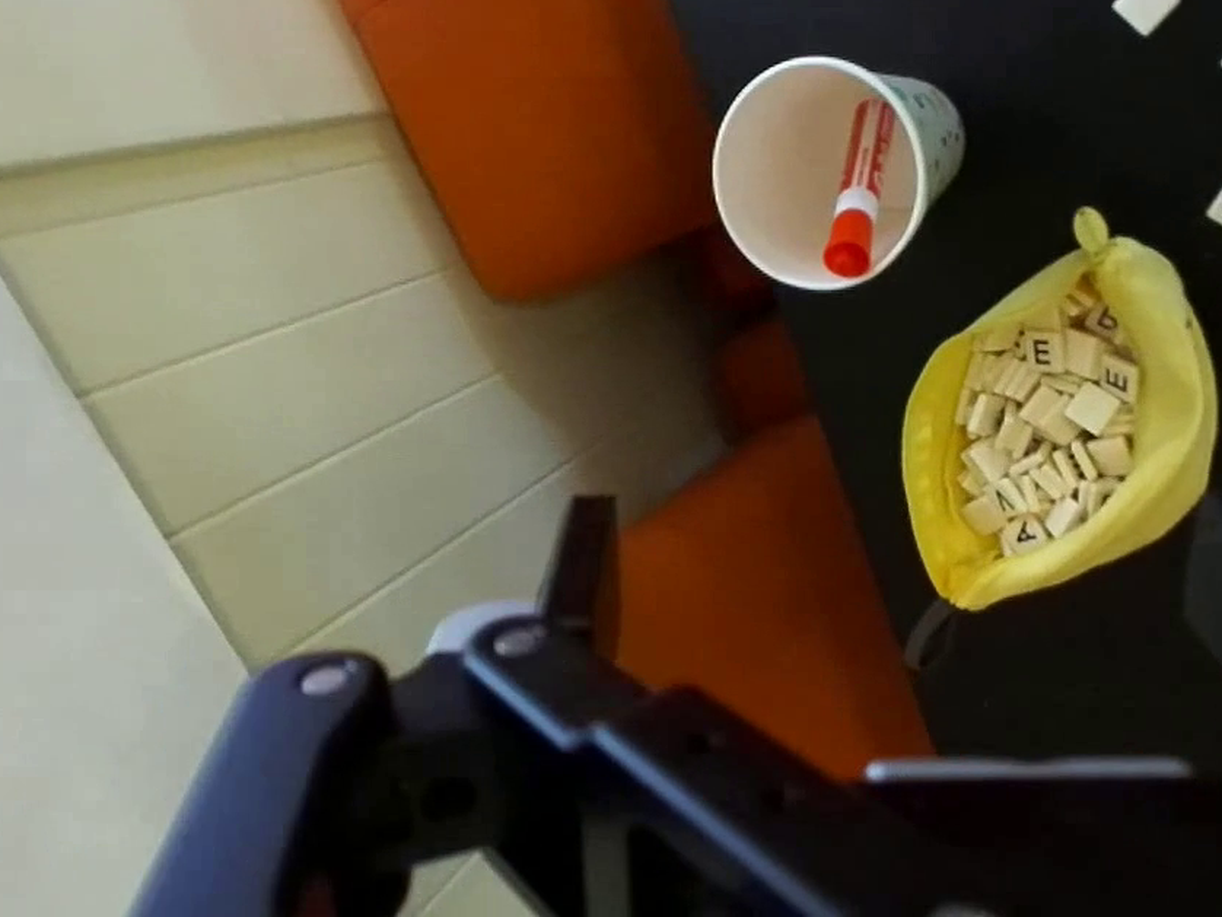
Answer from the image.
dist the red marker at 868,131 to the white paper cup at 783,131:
0.036 m
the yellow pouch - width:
0.168 m
